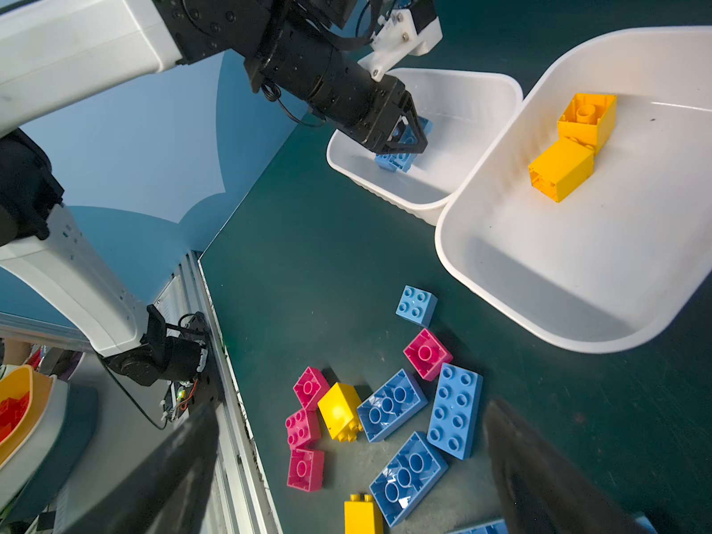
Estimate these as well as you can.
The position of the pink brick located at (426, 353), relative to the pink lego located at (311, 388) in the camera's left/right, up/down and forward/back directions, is 12.0 cm to the right, 5.9 cm up and 6.1 cm back.
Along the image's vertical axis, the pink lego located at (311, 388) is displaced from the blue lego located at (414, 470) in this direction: up.
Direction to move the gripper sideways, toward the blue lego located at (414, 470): right.
